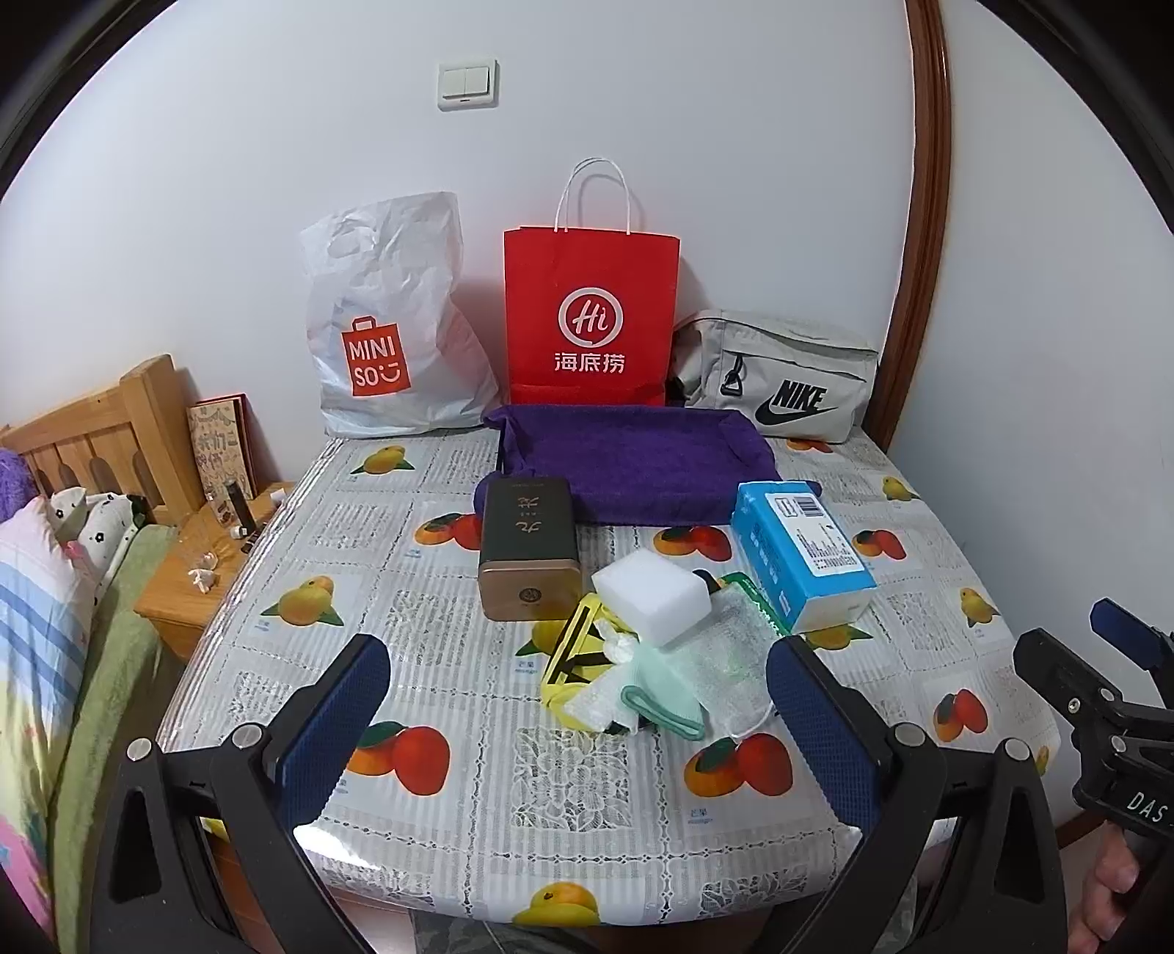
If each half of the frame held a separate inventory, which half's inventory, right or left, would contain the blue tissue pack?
right
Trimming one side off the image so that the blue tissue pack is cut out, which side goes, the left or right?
right
